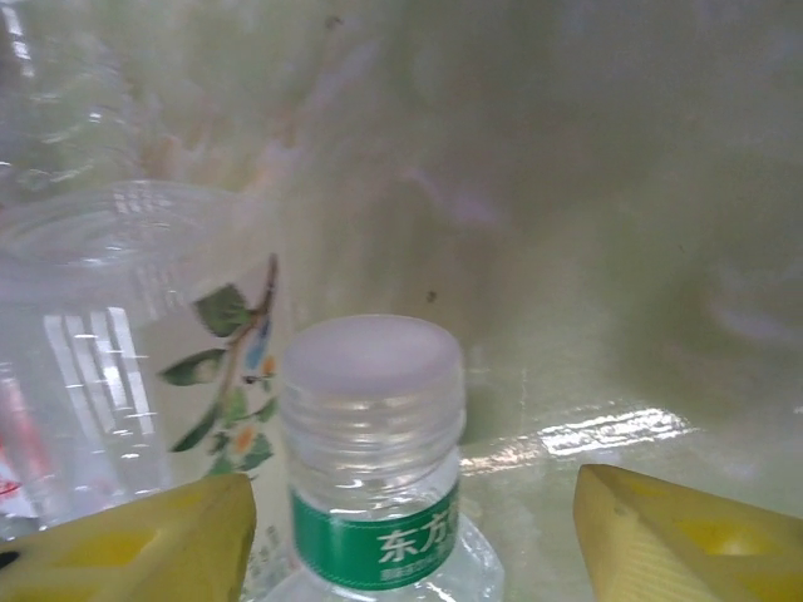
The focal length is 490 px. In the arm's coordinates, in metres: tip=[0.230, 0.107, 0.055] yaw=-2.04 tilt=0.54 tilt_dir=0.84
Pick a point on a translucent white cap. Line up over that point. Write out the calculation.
Translucent white cap: pixel (372, 401)
Going straight down, the gripper lands at: (433, 470)
Error right in the picture ≈ -0.009 m
Error up in the picture ≈ 0.016 m
Picture right, in the arm's axes = (cos(yaw), sin(yaw)) = (cos(-2.04), sin(-2.04)) = (-0.452, -0.892)
Picture up, in the arm's axes = (-sin(yaw), cos(yaw)) = (0.892, -0.452)
Move = error right * picture right + error up * picture up = -0.009 * (-0.452, -0.892) + 0.016 * (0.892, -0.452) = (0.018, 0.001) m
New position = tip + move = (0.230, 0.107) + (0.018, 0.001) = (0.248, 0.108) m
Length of the move = sqrt(0.018^2 + 0.001^2) = 0.018 m
Lined up before moving (within 0.02 m)? 0.018 < 0.02, so yes
